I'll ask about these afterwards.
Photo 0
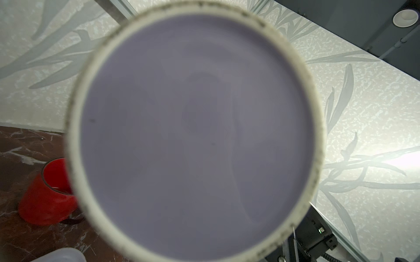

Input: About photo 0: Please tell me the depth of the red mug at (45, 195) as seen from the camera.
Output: 0.245 m, roughly.
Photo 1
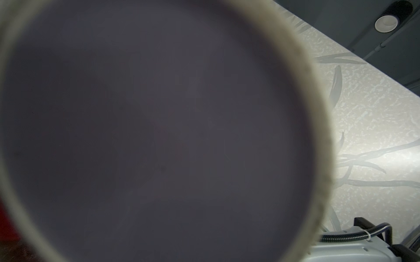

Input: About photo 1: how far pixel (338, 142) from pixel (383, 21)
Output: Roughly 1.634 m in a straight line.
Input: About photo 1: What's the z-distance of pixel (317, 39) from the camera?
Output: Around 0.643 m.
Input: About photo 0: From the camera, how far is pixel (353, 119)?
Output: The depth is 0.568 m.
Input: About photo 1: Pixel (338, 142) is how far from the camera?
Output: The depth is 0.583 m.
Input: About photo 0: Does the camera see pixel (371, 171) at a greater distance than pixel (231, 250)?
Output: Yep
